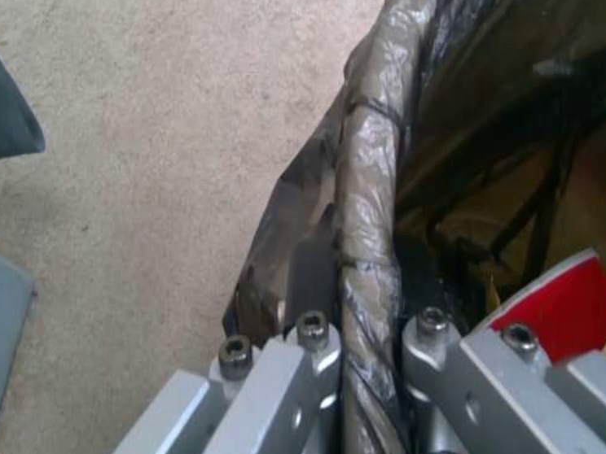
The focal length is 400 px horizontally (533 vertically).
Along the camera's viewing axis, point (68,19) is 443 millimetres out.
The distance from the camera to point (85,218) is 383 millimetres.
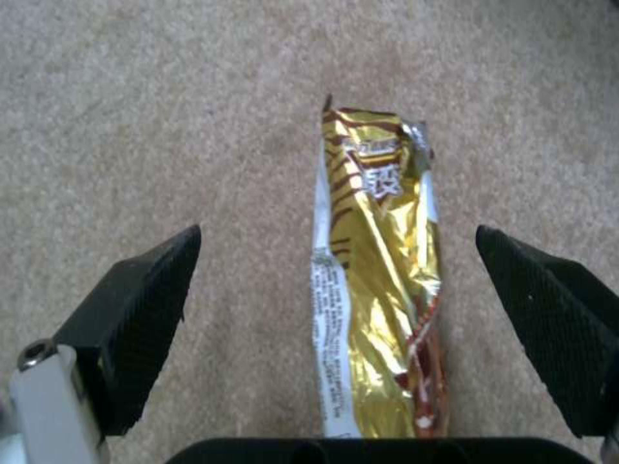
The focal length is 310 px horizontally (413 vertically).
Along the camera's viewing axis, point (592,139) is 197 millimetres out.
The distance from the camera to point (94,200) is 179 millimetres.
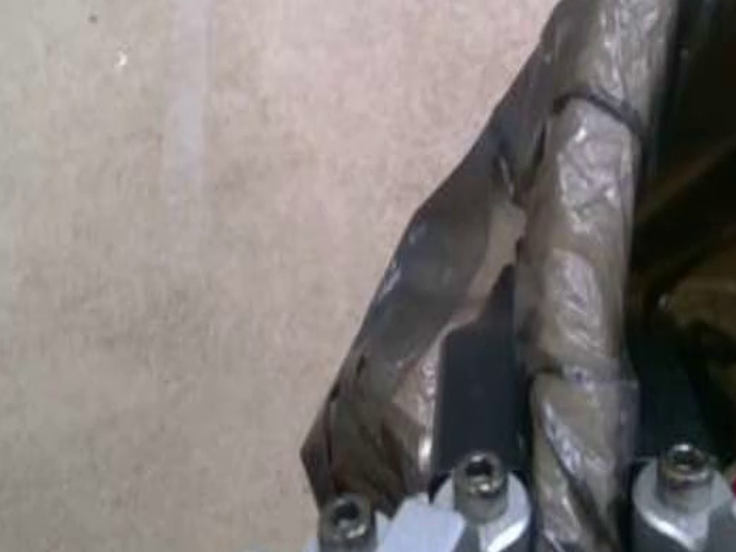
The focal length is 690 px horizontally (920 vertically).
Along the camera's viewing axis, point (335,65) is 764 millimetres out.
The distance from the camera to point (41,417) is 627 millimetres.
